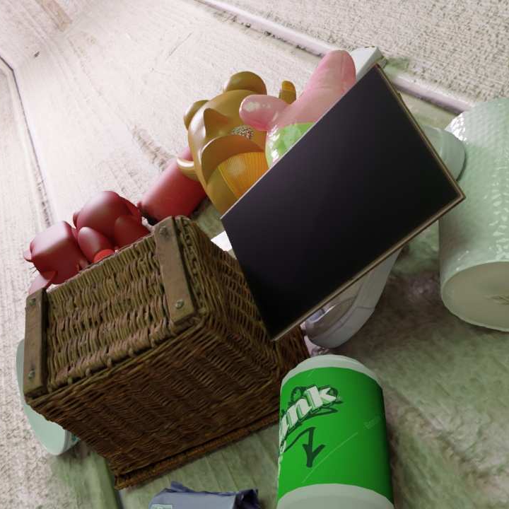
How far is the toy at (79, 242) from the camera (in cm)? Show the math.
Edges: (28, 292), (146, 226)
Physical size ≈ 20.6 cm
Size in the image = √((146 − 28)² + (292 − 226)²) = 135 px
Focal length ≈ 650 px
Distance from the camera = focal length × physical size / size in the image = 650 × 20.6 / 135 = 99.2 cm
